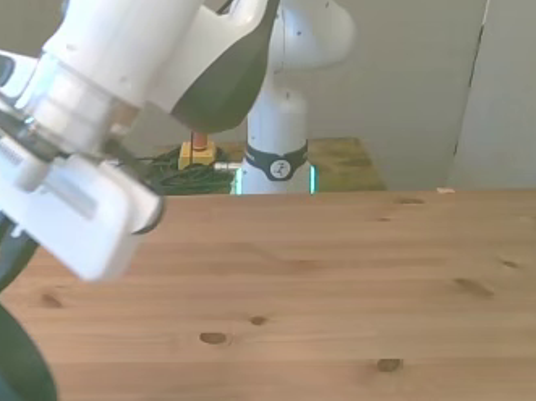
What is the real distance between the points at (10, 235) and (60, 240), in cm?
5.5
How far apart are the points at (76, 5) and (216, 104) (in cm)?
14.5
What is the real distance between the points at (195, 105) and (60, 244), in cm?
16.8
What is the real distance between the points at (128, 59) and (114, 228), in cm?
12.1
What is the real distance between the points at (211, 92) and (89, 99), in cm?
12.3
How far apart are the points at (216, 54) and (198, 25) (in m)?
0.028
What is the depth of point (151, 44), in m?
0.444
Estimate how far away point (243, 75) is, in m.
0.528
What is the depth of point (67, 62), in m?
0.444
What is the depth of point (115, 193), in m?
0.455
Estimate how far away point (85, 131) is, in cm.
45.7
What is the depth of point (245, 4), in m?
0.578
